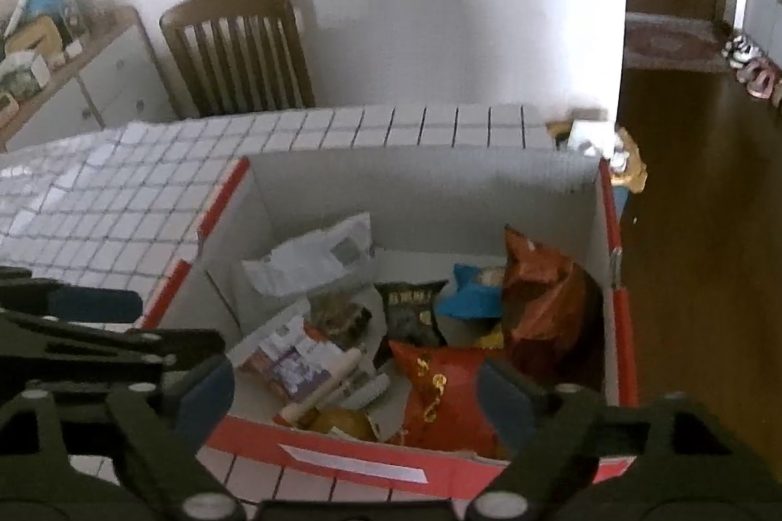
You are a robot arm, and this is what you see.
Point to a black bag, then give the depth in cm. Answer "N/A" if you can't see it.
column 411, row 312, 34.8 cm
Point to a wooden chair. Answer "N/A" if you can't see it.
column 242, row 56
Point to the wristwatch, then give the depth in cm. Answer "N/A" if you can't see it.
N/A
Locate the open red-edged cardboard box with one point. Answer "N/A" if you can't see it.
column 611, row 275
